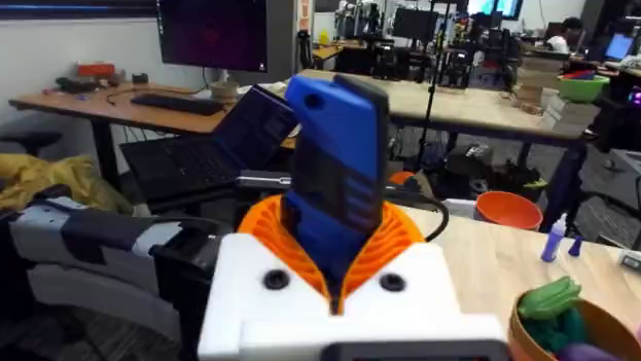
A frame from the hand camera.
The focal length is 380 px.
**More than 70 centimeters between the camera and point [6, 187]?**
yes

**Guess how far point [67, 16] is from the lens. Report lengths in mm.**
1866 millimeters

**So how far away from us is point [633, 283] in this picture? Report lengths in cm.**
70.4 centimeters

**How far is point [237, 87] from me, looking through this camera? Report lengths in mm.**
1805 millimeters

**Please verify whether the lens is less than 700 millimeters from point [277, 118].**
no

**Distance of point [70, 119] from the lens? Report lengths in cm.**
199.7 centimeters

